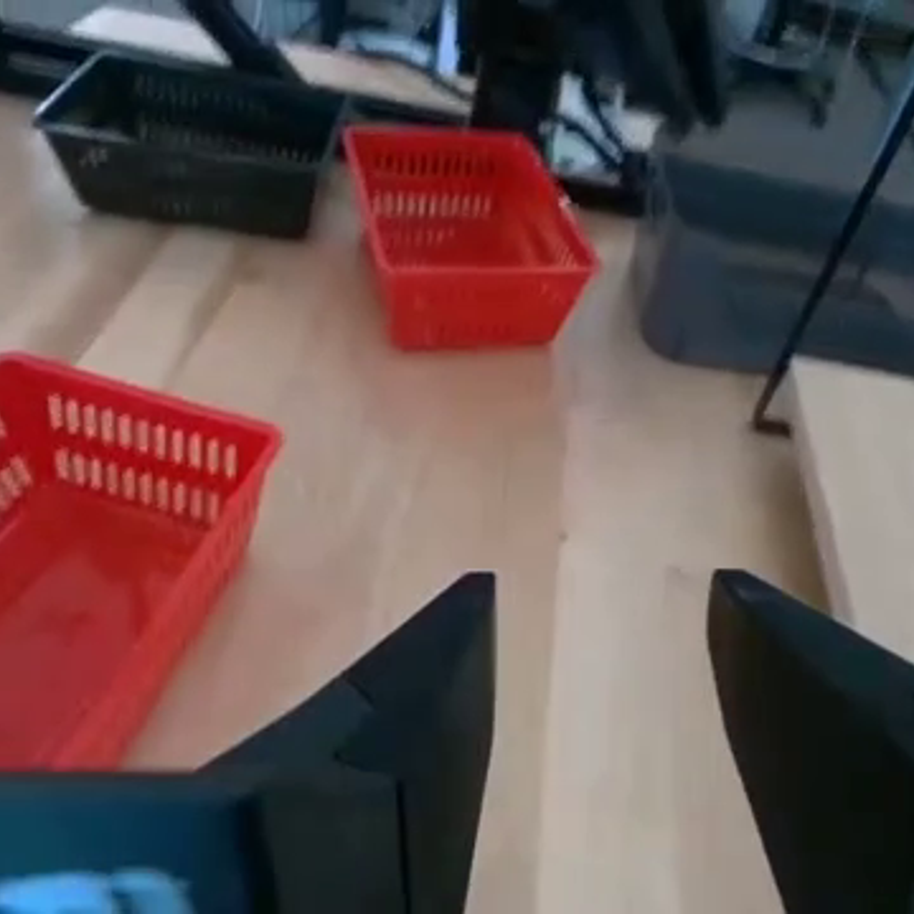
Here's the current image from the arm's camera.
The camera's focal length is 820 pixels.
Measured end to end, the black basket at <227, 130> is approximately 6.5 inches.
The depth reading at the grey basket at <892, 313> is 16.3 inches.
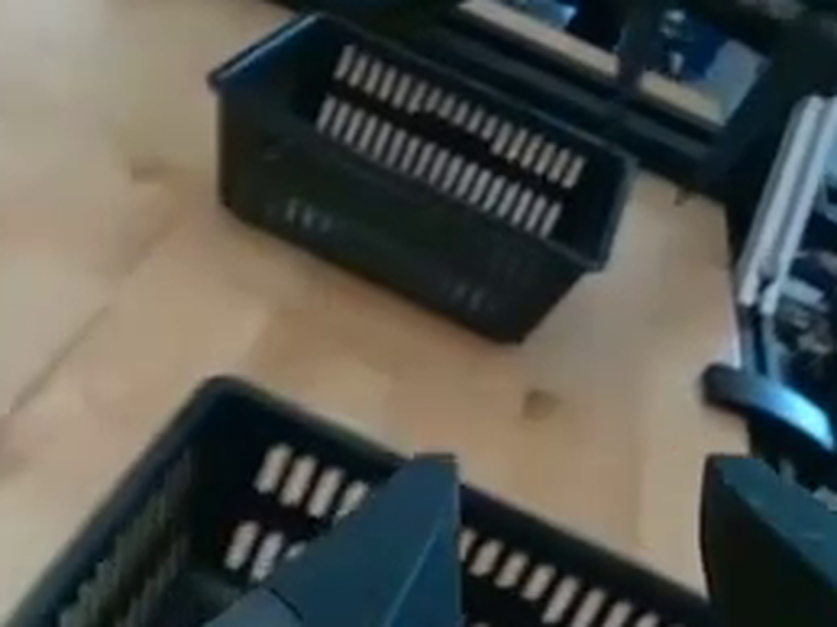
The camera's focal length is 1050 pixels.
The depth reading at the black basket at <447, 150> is 18.8 inches.
